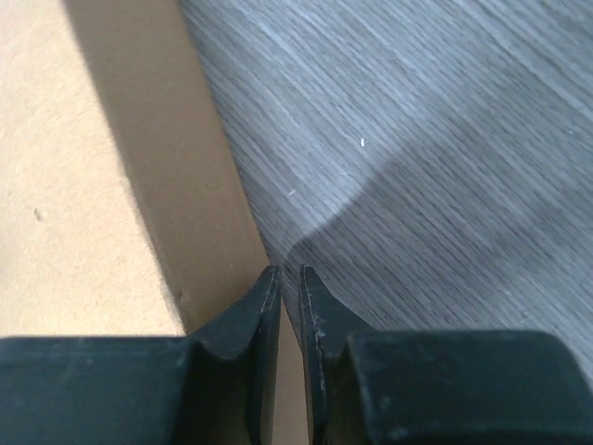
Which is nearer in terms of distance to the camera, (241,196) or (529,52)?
(529,52)

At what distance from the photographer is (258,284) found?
4.64 inches

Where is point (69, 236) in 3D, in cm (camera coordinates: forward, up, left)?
(13.1, -0.4, 8.1)

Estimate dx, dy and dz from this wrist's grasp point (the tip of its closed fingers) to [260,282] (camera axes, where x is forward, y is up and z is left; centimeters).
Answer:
(-2.9, 0.0, 0.8)

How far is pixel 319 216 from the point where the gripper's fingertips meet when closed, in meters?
0.026

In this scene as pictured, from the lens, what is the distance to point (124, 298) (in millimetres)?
123

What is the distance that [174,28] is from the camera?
150 millimetres

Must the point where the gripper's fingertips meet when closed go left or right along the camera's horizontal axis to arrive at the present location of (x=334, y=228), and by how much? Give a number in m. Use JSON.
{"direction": "right", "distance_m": 0.020}

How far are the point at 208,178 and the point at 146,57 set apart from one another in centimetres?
4.8

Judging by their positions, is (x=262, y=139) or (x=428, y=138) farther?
(x=262, y=139)

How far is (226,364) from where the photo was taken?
0.046 meters

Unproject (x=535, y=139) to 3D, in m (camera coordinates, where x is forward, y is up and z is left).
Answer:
(0.118, 0.029, -0.080)

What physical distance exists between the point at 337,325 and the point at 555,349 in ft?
0.175

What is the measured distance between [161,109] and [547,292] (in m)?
0.150

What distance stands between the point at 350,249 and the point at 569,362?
119 millimetres

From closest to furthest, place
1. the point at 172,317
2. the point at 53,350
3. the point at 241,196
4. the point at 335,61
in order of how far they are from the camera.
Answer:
the point at 53,350 < the point at 172,317 < the point at 335,61 < the point at 241,196

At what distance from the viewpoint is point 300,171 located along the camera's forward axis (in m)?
0.152

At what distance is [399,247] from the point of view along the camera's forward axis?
143 millimetres

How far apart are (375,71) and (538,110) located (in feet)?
0.180

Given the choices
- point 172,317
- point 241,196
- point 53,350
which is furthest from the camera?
point 241,196

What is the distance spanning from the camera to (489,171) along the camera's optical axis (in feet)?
0.410

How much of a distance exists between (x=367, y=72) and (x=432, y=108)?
27mm

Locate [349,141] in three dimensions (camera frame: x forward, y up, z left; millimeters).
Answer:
(141, 33, -23)

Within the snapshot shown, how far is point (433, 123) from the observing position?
12.9 cm

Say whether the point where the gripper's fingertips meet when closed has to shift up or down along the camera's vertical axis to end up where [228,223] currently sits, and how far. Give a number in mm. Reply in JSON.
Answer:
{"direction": "up", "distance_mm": 19}

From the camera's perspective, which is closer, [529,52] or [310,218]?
[529,52]

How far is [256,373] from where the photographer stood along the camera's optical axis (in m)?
0.077
